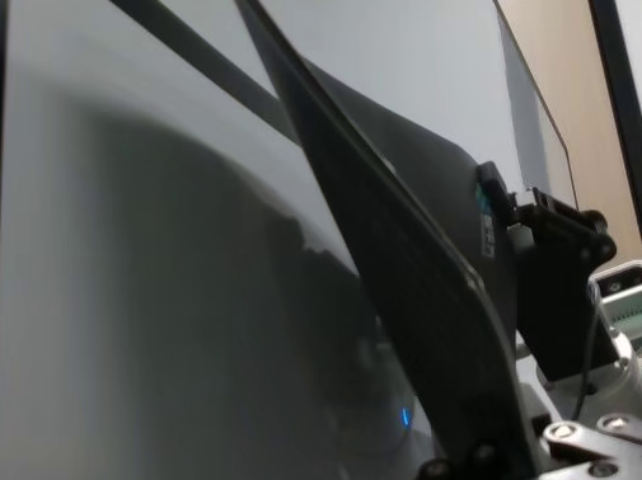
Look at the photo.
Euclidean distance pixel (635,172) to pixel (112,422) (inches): 67
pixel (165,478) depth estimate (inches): 8
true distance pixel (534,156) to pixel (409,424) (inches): 30
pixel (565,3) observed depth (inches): 74
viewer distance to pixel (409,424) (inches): 15
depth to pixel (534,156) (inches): 42
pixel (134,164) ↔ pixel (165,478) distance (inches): 4
